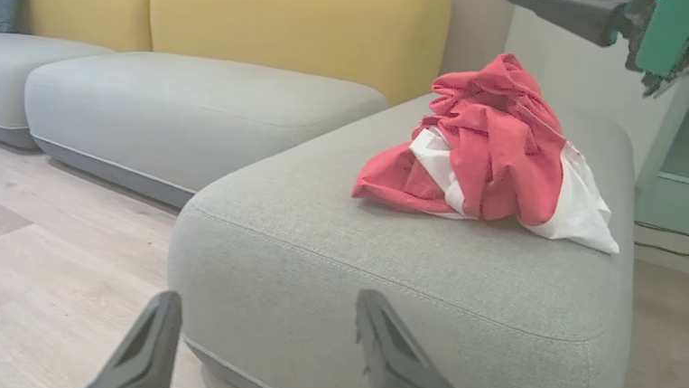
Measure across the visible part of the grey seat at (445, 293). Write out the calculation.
Physical size ≈ 59.3 cm
Edge pixels: (168, 266), (632, 312)
Size in the image = √((632 - 168)² + (312 - 266)²) = 466 px
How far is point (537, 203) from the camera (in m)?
0.474
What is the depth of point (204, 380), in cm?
78.9
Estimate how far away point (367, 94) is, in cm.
130.9
